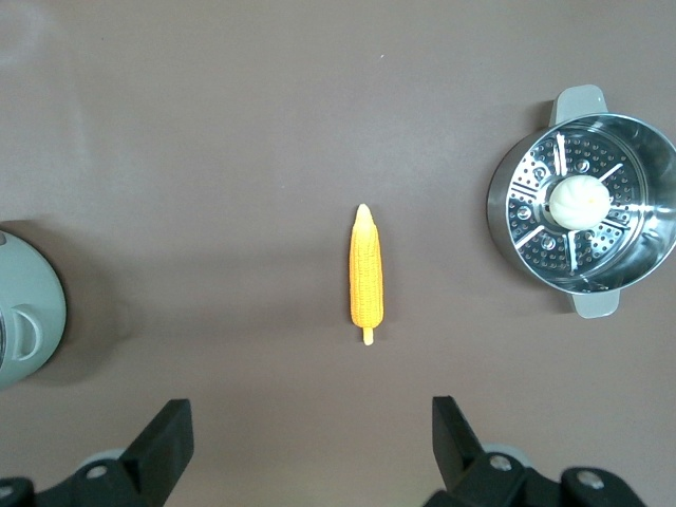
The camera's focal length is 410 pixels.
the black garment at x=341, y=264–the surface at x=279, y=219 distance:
not in frame
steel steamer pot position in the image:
x=644, y=227
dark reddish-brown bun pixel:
dark reddish-brown bun not visible
